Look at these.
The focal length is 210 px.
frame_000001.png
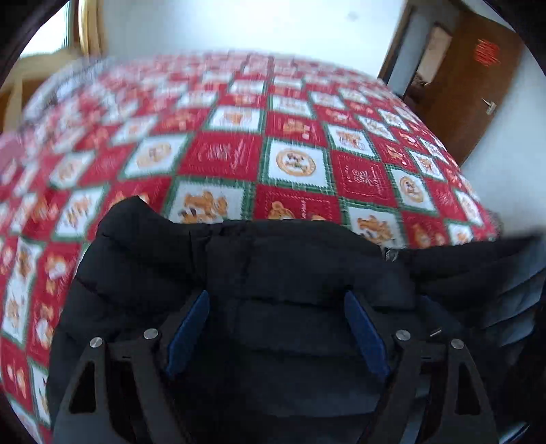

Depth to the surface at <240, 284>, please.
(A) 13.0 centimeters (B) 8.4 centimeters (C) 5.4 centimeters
A
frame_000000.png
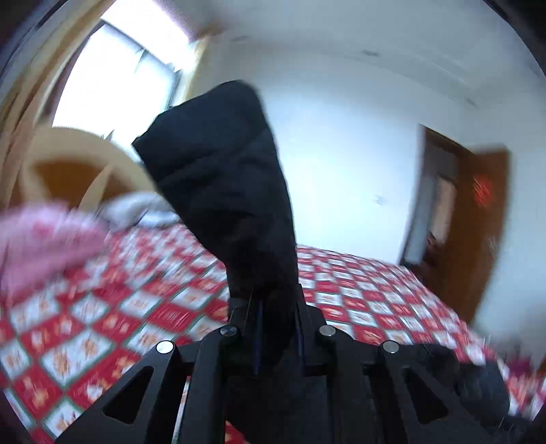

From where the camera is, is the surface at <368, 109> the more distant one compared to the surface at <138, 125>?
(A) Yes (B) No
A
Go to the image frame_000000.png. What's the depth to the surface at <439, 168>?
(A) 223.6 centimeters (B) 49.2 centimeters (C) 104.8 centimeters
A
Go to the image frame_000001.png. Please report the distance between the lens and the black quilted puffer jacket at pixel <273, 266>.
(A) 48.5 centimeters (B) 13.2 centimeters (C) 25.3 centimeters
B
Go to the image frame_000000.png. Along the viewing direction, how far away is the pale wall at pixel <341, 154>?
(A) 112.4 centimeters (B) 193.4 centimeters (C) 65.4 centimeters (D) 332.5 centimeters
B
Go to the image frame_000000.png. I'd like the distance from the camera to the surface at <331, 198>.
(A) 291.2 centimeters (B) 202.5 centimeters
B
